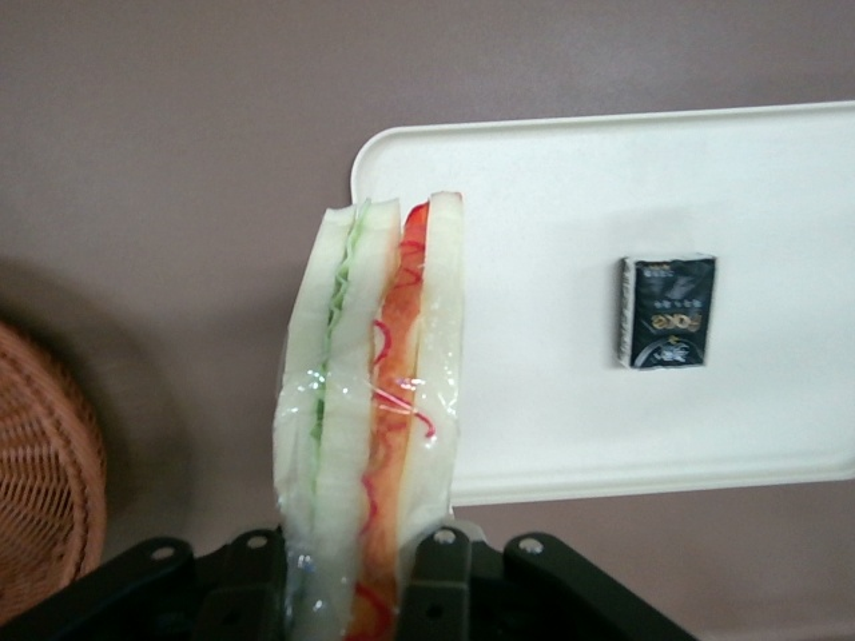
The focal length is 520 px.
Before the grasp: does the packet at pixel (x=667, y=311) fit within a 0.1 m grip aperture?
Yes
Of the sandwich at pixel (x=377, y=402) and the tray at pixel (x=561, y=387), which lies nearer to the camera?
The sandwich
